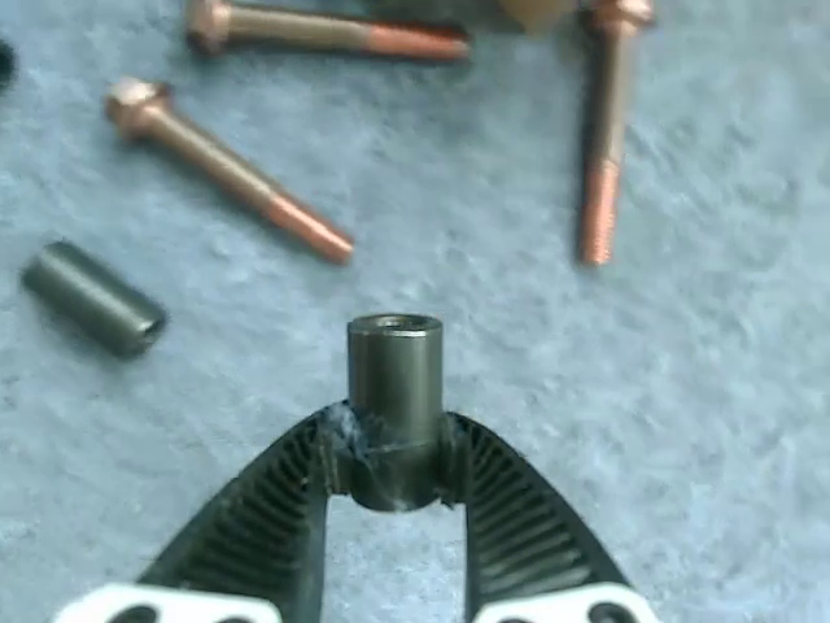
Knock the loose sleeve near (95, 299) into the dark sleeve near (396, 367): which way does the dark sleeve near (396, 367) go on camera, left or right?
right
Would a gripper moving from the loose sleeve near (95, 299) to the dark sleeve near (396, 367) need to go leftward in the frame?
no
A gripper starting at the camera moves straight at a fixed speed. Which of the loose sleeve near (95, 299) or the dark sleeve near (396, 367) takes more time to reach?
the loose sleeve
